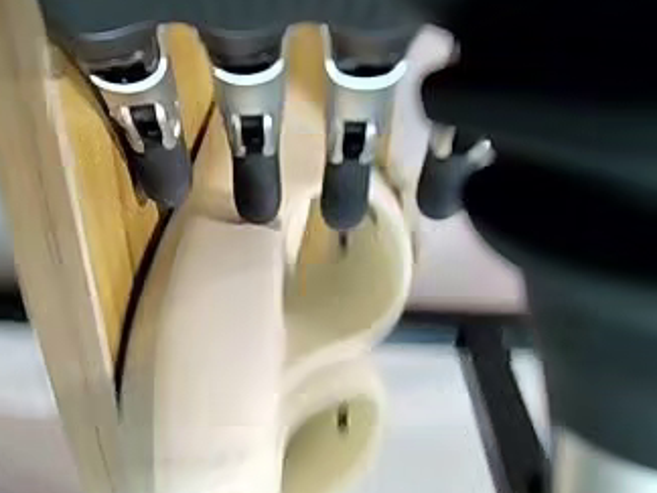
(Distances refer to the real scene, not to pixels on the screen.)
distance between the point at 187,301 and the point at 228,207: 2.7 cm
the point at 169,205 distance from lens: 14.3 cm
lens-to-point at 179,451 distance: 13.2 cm
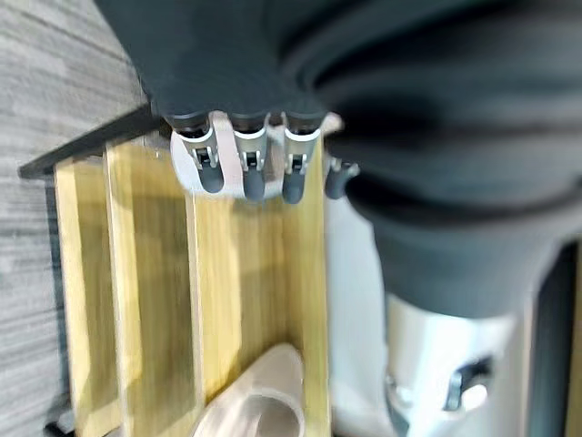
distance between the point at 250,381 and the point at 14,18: 79.3 cm
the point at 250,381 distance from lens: 38.5 cm
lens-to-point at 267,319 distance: 47.5 cm
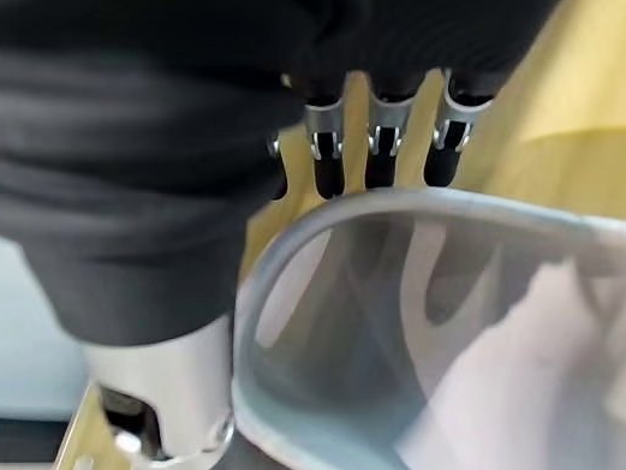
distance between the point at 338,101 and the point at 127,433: 10.4 cm
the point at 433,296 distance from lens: 16.8 cm
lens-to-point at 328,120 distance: 12.6 cm
